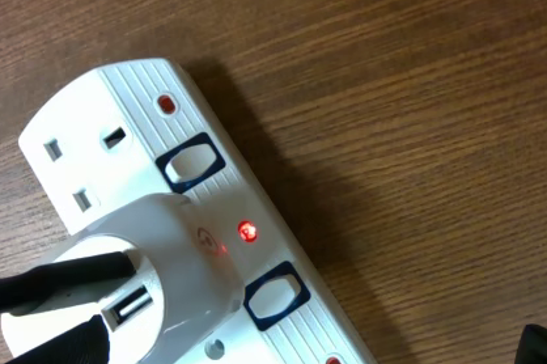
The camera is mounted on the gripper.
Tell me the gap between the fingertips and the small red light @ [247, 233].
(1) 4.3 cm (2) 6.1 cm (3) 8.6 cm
(2) 6.1 cm
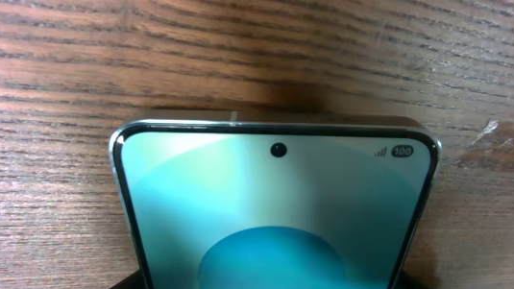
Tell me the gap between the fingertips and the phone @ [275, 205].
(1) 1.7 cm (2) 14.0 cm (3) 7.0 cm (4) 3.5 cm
(4) 3.5 cm
